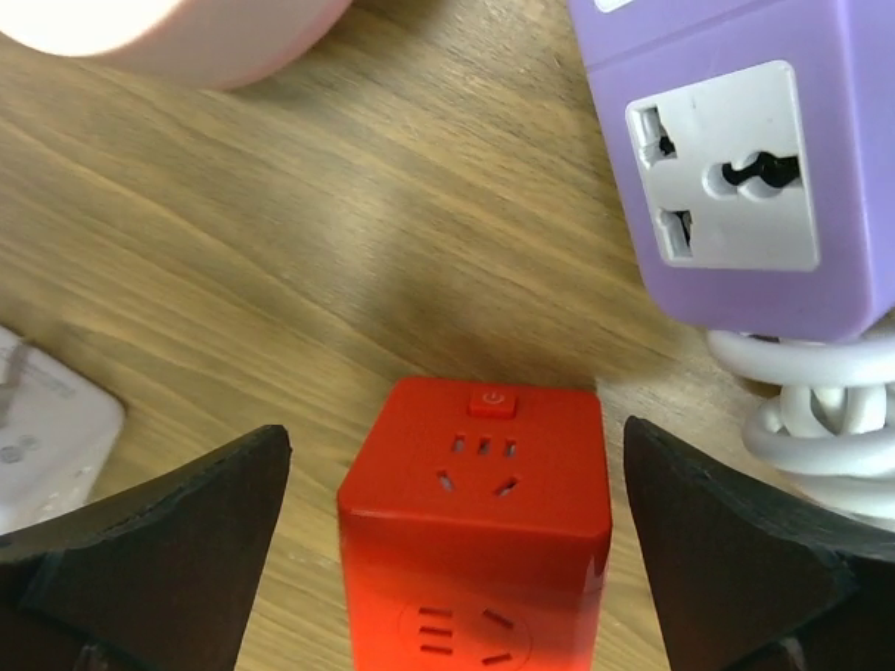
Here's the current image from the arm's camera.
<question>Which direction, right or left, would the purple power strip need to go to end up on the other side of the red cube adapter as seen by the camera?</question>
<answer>Left.</answer>
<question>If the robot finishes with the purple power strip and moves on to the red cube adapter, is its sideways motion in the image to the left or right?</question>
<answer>Left.</answer>
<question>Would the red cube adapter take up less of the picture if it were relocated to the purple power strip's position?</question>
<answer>No.</answer>
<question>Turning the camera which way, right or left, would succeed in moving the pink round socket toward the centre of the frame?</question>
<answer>Left.</answer>
